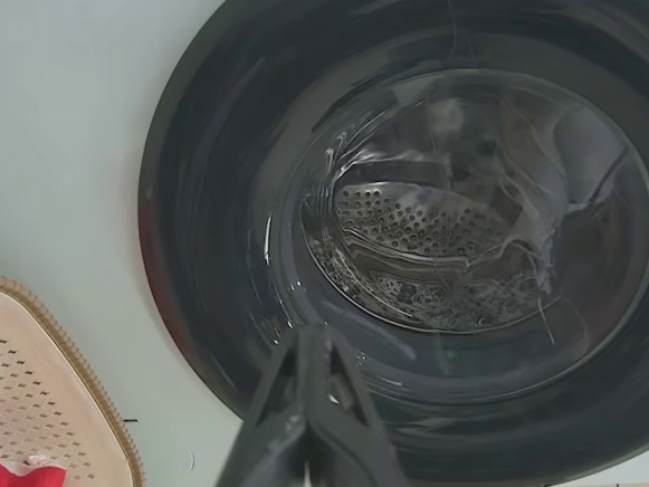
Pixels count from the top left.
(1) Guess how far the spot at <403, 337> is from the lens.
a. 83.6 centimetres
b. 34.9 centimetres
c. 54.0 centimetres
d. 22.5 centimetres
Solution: c. 54.0 centimetres
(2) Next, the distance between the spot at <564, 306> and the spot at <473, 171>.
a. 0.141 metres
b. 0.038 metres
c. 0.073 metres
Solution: a. 0.141 metres
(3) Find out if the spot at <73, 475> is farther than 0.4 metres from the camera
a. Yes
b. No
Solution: a. Yes
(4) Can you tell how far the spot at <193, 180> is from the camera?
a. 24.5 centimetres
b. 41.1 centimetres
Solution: b. 41.1 centimetres
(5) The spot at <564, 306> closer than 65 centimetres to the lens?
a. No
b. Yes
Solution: b. Yes
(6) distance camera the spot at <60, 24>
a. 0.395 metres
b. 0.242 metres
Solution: a. 0.395 metres
